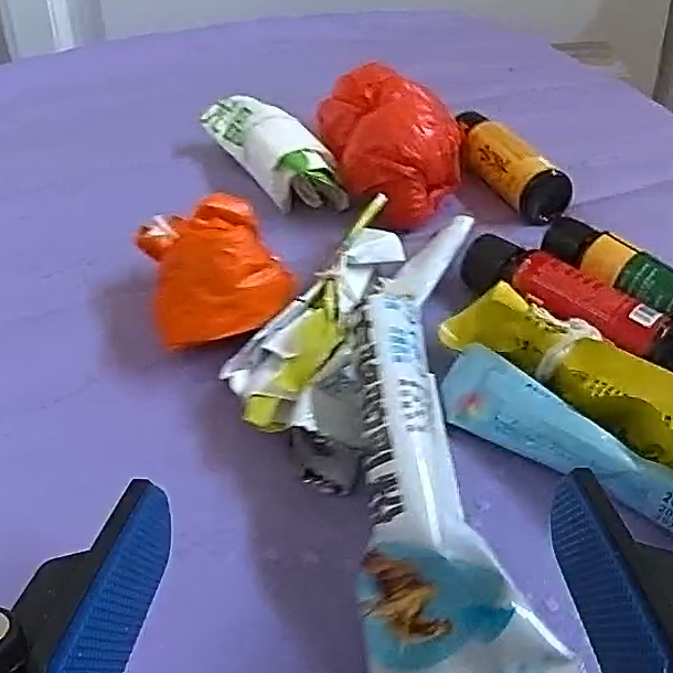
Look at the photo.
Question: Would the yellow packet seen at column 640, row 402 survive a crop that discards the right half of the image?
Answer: no

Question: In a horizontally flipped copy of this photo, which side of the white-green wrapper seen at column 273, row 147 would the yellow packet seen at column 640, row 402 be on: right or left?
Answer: left

